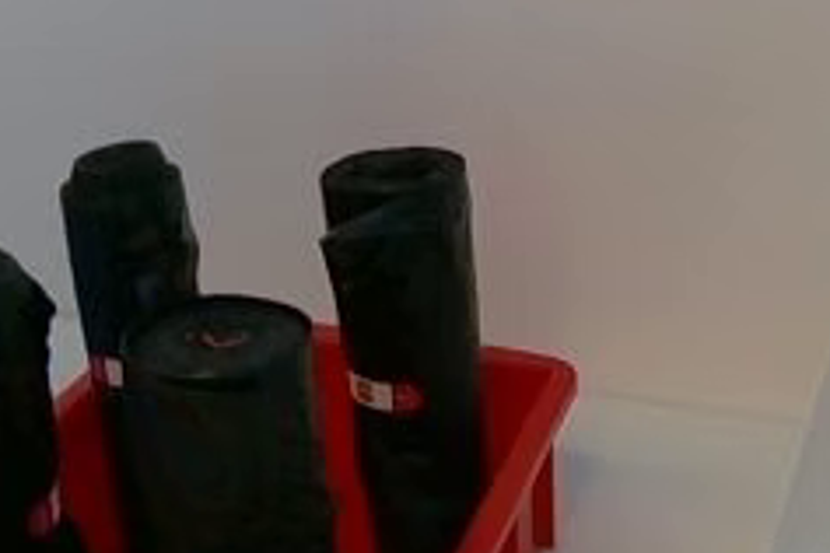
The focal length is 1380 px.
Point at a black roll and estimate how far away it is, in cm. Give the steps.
Position in the image: (397, 204)
Edge pixels: (351, 379), (476, 369)
Span in the image = √((476 − 351)² + (379 − 369)²) = 125 px
Physical span ≈ 4.1 cm
Depth = focal length × physical span ÷ span in the image = 1380 × 4.1 ÷ 125 = 45.3 cm
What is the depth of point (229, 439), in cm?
32.6
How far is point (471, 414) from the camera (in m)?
0.467
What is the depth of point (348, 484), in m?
0.539
